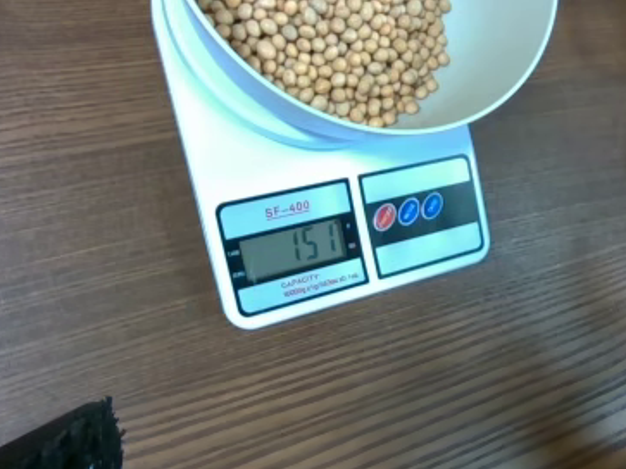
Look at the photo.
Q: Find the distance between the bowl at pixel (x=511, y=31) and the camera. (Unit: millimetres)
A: ~251 mm
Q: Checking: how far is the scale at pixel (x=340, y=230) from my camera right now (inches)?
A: ~11.3 in
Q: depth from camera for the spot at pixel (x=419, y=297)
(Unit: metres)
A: ~0.314 m
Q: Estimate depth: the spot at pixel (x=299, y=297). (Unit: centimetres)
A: ~28.1 cm
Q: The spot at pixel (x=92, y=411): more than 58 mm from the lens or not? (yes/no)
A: yes
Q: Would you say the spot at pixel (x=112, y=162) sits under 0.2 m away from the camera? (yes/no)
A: no
